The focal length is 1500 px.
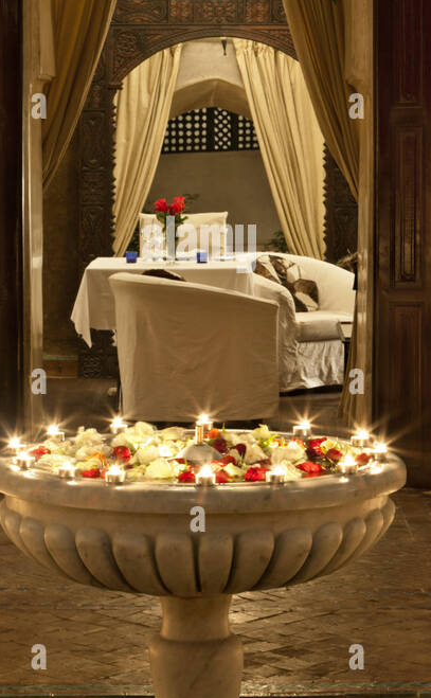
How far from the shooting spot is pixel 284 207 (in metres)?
14.1

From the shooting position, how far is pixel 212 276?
10.1 m

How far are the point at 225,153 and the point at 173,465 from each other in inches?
477

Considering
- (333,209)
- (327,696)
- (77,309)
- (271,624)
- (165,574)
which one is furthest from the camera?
(333,209)

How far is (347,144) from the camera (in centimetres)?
770

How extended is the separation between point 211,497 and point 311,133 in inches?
434

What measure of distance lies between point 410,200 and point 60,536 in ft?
14.1

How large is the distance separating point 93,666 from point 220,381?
14.2 feet

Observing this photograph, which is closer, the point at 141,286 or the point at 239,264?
the point at 141,286

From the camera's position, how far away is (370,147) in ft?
23.9

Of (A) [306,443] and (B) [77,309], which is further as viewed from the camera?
(B) [77,309]

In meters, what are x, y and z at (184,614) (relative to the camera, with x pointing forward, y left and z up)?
(3.52, 0.07, -0.62)

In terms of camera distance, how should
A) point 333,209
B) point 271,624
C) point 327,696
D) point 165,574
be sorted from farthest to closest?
point 333,209
point 271,624
point 327,696
point 165,574

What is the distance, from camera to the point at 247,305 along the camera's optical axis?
28.6ft

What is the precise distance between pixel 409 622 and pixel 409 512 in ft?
5.81

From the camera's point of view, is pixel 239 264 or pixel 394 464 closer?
pixel 394 464

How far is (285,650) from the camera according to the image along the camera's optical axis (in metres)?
4.86

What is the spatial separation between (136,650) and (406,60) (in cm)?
351

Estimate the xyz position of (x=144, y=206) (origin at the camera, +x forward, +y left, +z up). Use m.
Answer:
(14.69, 0.70, 1.40)

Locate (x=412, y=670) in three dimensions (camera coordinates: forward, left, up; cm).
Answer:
(461, -60, -98)

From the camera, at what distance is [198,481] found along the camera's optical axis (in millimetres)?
3296

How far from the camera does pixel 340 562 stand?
3431 mm

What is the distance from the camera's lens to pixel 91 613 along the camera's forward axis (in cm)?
530
